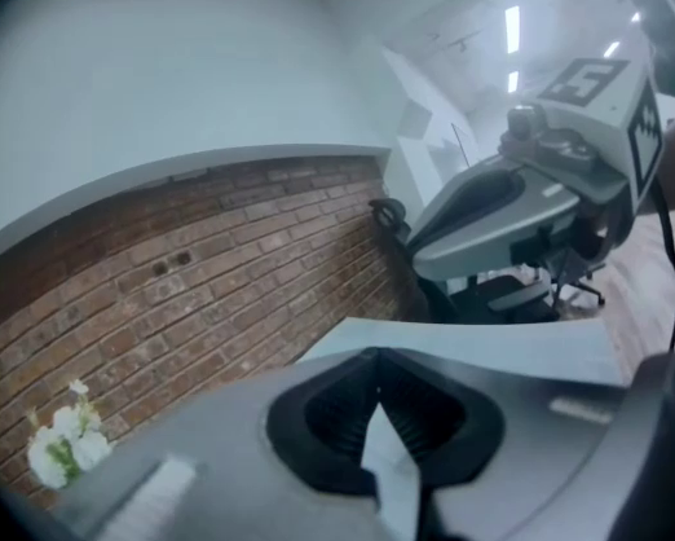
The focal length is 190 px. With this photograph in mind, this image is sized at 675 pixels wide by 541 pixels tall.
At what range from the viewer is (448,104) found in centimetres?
242.2

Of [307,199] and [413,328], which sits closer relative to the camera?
[413,328]

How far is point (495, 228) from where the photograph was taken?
0.266ft

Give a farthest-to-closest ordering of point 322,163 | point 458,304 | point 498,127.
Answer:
1. point 498,127
2. point 458,304
3. point 322,163

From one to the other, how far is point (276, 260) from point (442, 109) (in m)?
3.191

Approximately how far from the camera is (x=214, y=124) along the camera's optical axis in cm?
43.1

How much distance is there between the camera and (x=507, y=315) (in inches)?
21.67

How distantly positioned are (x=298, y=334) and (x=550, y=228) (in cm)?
72.2

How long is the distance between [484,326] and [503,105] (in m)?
5.928

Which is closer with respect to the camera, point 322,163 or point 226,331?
point 226,331

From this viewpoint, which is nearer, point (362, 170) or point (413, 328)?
point (413, 328)

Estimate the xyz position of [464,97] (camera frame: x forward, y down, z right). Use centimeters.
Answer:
(283.3, -392.0, 274.9)

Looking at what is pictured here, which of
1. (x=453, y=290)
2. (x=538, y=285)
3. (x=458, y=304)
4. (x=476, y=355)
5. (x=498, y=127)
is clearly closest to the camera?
(x=476, y=355)

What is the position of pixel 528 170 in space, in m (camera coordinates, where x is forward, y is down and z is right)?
(0.080, -0.064, 0.122)

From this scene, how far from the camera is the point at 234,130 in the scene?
0.468 metres

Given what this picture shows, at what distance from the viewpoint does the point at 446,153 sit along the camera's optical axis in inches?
68.07

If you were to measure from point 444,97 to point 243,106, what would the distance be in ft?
12.579

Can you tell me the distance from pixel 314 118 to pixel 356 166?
0.385m

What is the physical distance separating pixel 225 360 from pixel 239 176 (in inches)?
23.15

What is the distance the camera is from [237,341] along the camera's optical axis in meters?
0.570

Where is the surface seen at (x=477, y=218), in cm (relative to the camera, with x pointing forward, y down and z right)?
(9.3, -3.0, 8.1)

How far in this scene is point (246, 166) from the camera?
625 millimetres

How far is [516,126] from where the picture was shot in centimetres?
7.6
